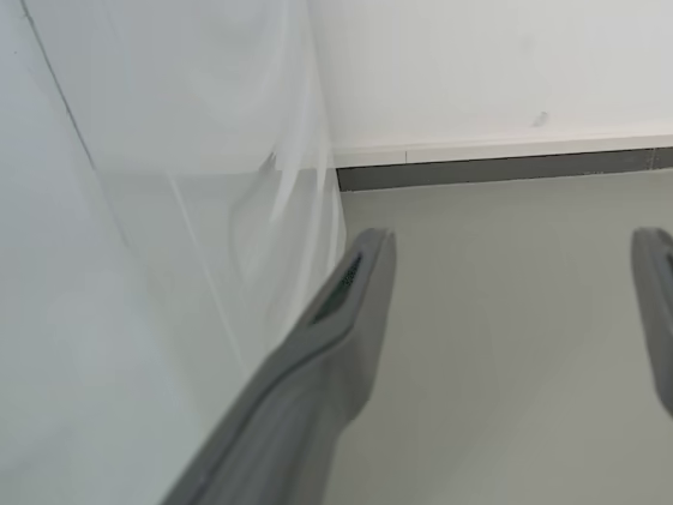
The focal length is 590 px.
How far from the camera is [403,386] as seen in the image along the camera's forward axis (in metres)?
0.668

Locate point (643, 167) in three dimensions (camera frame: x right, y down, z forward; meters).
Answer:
(0.497, -0.139, 0.889)

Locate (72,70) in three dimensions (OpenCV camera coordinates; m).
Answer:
(-0.092, -0.066, 0.240)

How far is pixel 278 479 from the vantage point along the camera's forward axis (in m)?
0.075

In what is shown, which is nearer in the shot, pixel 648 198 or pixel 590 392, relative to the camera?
pixel 590 392

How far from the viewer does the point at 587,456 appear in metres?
0.553

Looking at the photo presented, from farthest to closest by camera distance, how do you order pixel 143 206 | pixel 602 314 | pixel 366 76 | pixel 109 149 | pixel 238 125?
pixel 366 76 → pixel 602 314 → pixel 238 125 → pixel 143 206 → pixel 109 149

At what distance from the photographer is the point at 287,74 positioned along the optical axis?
1.969 feet

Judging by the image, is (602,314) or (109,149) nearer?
(109,149)

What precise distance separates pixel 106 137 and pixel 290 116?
1.148 ft

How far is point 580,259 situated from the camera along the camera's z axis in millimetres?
766

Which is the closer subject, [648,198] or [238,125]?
[238,125]

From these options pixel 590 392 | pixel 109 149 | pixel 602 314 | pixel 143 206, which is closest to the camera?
pixel 109 149

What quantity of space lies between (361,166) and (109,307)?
26.84 inches

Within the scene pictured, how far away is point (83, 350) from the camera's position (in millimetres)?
319

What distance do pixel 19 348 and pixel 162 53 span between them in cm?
15.3

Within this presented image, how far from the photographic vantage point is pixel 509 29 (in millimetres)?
785

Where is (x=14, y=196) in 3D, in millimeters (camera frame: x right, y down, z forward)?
(-118, -22, 261)

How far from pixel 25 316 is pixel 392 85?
25.95 inches

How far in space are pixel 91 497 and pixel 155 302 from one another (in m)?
0.175

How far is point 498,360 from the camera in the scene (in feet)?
2.189

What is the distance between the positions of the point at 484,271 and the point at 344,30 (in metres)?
0.383

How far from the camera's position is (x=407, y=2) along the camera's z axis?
789mm
